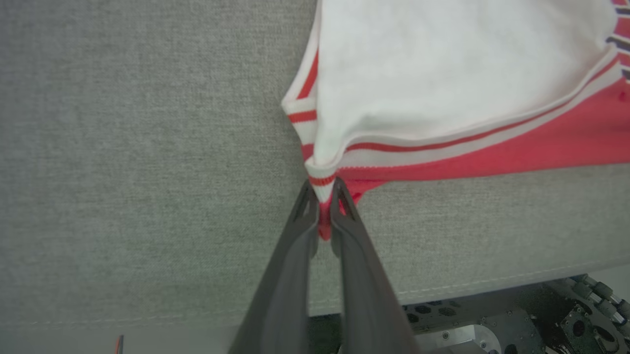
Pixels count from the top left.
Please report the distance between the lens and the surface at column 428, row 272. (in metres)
0.119 metres
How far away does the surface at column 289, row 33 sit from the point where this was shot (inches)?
4.1 inches
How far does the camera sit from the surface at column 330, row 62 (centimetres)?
10.1 centimetres
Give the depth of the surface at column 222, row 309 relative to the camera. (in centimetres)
11.2 centimetres
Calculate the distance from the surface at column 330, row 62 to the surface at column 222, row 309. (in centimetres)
12.3 centimetres
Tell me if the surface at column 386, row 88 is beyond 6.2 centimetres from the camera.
Yep
